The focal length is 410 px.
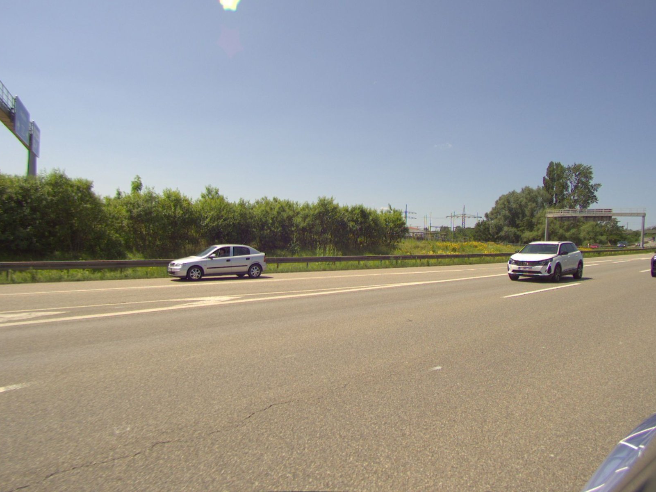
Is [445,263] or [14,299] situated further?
[445,263]

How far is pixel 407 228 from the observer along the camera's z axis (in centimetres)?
3636

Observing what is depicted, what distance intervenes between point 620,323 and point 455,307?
3029mm

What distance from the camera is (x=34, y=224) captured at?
724 inches

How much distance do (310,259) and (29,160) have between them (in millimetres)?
32924

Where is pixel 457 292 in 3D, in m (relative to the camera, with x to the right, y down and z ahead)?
(3.97, 1.36, 12.75)

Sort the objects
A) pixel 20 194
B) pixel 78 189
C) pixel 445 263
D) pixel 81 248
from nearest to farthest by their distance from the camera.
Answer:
pixel 20 194 → pixel 78 189 → pixel 81 248 → pixel 445 263

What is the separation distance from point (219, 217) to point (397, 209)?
17.9 meters

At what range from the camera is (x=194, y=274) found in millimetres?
15693

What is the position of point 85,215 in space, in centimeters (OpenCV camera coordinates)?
(-1318, -161, 2139)

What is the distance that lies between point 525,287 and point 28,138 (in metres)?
39.2

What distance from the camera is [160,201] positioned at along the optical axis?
2203 cm

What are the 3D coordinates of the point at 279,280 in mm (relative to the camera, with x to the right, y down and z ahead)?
(-1946, 1313, 15965)

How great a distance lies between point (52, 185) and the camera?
736 inches

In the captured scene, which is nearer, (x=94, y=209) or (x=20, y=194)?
(x=20, y=194)

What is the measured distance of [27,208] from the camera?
17970mm

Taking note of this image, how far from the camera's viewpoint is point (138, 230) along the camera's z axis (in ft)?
85.9

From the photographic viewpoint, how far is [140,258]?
845 inches

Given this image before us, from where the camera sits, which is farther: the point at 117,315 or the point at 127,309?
the point at 127,309

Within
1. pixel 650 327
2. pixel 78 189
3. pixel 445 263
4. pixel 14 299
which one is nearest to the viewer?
pixel 650 327

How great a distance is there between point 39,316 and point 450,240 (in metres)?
44.4

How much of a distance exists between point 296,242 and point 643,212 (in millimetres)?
82259

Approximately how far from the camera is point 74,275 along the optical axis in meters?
16.3
